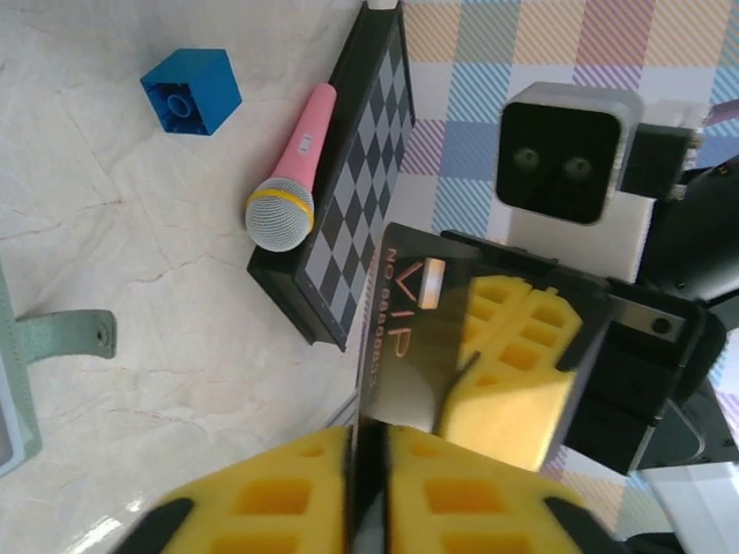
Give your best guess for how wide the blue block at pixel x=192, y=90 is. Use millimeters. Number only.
48
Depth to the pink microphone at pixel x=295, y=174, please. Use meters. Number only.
0.353
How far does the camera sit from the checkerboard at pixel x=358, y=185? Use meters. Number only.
0.469
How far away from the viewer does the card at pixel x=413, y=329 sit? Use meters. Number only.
0.092
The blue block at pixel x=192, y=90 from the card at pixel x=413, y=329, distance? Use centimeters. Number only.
20.0
